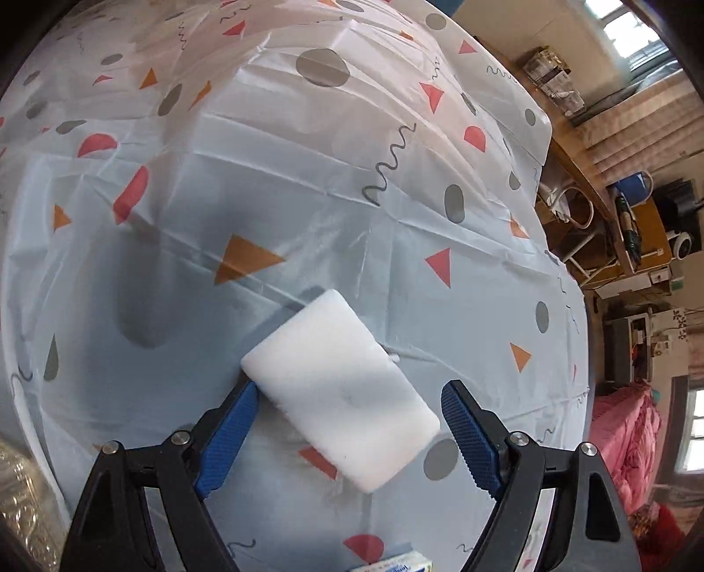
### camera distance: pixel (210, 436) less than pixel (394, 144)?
yes

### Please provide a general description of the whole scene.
A gripper with two black fingers and blue pads is positioned around a white, sponge-like block on a creased cover printed with coloured shapes and squiggles. The view is tilted, and a room with wooden furniture, curtains, windows and a bright pink fabric appears on the right. Part of a small box is visible at the bottom edge, and some clear, shiny material is at the lower left.

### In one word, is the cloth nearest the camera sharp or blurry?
Sharp

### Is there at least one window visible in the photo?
Yes, there is.

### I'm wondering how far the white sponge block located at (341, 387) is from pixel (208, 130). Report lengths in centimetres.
13.3cm

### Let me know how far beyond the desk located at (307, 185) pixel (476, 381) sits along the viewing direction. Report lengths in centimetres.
5.1cm

